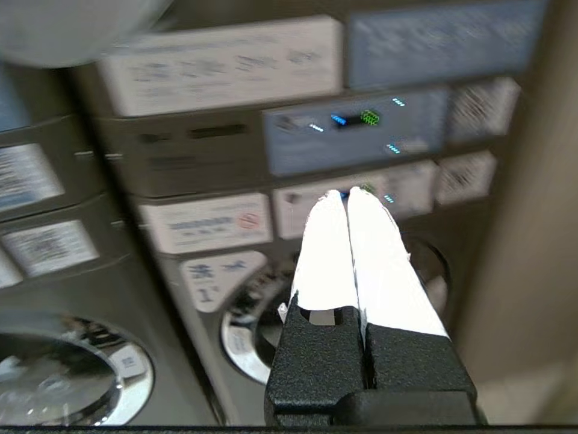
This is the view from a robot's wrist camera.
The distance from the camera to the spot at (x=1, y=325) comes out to 0.718 m.
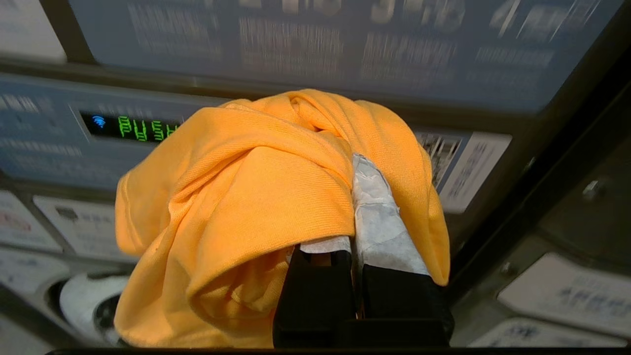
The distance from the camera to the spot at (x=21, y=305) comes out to 0.626 m.
